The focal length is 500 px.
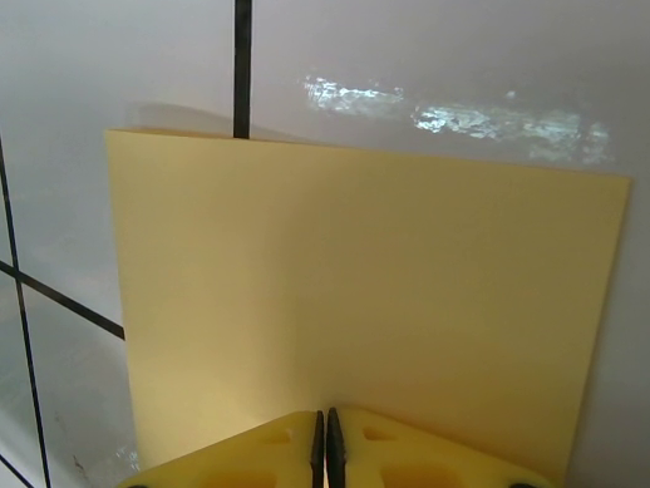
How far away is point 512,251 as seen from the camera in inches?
2.61

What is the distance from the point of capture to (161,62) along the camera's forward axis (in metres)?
0.098

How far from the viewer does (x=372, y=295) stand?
81 millimetres

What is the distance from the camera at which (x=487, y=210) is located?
0.067 meters

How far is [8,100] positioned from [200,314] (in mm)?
88

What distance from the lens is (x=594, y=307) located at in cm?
6.2

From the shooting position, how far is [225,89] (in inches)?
3.54

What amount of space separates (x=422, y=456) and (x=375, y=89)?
0.053m

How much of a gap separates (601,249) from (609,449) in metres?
0.028

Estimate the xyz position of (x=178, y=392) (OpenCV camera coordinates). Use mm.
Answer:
(-35, 36, 118)

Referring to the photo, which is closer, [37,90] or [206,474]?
[206,474]

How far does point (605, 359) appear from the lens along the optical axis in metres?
0.063

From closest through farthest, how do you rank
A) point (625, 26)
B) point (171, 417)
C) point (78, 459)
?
point (625, 26) → point (171, 417) → point (78, 459)

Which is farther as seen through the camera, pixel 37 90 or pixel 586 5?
pixel 37 90

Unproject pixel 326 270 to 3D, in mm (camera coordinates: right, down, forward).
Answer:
(0, 5, 85)

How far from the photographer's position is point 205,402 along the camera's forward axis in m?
0.113

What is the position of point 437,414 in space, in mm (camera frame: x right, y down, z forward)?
(18, 28, 80)

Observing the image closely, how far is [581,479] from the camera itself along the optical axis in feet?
0.225

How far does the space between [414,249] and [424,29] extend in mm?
31

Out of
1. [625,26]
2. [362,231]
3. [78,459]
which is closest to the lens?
[625,26]

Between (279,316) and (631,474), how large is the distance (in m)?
0.059

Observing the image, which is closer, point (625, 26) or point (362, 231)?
point (625, 26)

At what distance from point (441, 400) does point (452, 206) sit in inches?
1.25
